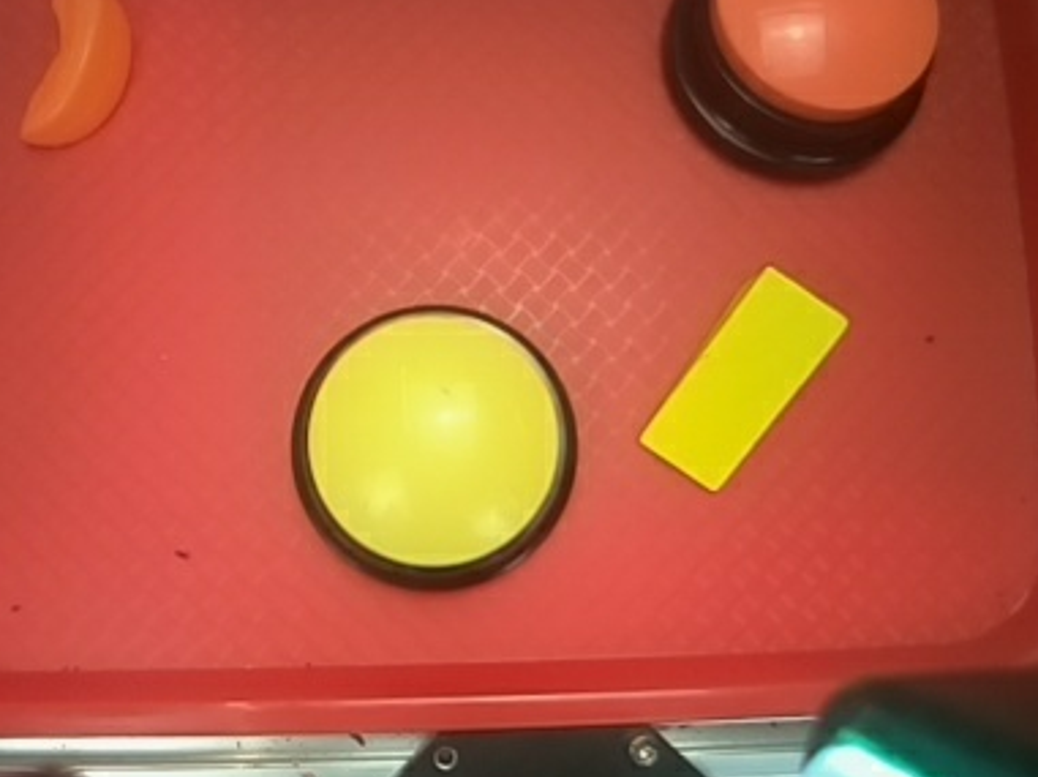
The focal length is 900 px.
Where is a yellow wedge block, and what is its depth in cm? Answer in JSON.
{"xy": [747, 377], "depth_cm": 30.9}
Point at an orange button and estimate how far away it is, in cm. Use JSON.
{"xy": [824, 6], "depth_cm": 28.1}
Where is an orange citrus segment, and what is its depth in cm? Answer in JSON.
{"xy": [80, 61], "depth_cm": 31.0}
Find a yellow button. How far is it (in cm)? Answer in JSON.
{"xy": [434, 443], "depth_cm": 27.6}
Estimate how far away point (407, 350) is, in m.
0.280
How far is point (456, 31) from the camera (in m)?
0.324
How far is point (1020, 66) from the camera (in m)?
0.318
